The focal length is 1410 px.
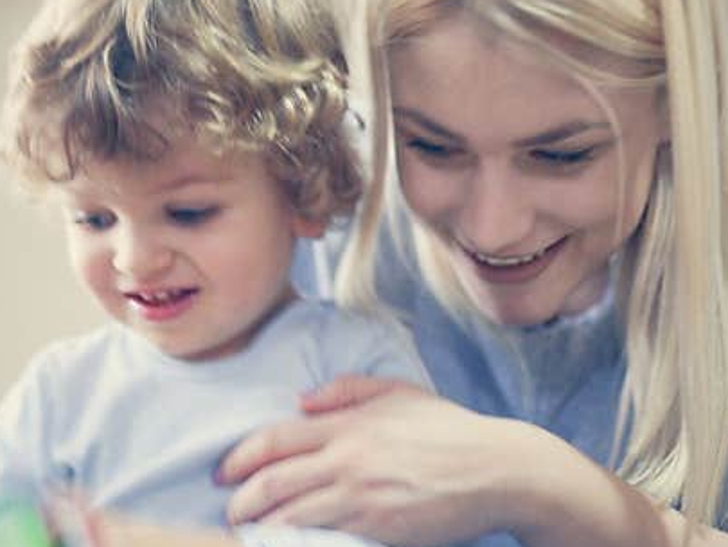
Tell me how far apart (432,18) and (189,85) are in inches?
5.3

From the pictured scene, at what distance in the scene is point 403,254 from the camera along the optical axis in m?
0.81

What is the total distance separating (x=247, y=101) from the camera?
0.71m

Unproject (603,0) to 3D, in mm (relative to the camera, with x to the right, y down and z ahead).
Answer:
(121, -139, 750)

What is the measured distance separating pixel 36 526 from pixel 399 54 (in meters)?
0.33

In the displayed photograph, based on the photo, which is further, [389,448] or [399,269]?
[399,269]

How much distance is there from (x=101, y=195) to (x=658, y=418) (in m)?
0.31

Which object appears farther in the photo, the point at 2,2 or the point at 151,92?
the point at 2,2

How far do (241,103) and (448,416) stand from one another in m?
0.19

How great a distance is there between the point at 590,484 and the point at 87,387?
265 millimetres

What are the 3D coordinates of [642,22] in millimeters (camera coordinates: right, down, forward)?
(142, -128, 754)

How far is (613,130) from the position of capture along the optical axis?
750 millimetres

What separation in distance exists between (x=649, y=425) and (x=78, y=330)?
312 mm

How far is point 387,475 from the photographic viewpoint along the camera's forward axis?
659mm

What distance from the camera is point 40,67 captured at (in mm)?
733

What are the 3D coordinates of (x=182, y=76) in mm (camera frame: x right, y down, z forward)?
(-90, -97, 703)

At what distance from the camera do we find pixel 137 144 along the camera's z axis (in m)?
0.70

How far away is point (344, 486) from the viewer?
2.14 feet

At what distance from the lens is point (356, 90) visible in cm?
77

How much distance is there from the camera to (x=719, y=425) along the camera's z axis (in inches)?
28.4
